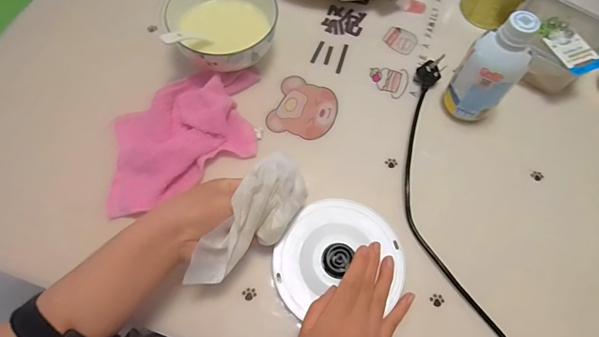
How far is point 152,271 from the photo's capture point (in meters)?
0.311

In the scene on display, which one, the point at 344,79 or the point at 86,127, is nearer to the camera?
the point at 344,79

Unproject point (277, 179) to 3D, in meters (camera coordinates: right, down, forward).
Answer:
(-0.022, 0.011, 0.363)

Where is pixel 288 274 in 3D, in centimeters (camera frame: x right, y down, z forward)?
(-1.1, 11.2, 39.0)

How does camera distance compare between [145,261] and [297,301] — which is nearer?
[145,261]

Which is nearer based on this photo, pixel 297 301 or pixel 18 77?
pixel 297 301

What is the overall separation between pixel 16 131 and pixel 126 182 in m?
0.263

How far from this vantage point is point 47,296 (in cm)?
28.7

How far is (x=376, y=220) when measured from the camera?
0.415 meters

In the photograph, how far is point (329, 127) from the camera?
48.2 centimetres

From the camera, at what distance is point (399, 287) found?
0.385 metres

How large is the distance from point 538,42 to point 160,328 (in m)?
0.557

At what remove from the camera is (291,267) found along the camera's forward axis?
1.288 feet

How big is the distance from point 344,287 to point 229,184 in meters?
0.151

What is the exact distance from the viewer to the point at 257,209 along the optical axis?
35.7cm

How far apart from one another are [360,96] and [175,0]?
0.898 ft

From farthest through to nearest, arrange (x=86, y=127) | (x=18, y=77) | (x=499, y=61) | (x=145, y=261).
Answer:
(x=86, y=127), (x=18, y=77), (x=499, y=61), (x=145, y=261)

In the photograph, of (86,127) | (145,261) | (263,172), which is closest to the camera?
(145,261)

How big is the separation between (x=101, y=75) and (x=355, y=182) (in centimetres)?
49.7

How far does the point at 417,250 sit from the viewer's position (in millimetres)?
411

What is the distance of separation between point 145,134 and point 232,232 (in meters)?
0.200

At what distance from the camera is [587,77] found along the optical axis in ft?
1.671

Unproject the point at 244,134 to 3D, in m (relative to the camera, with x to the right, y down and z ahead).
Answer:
(-0.070, -0.042, 0.467)
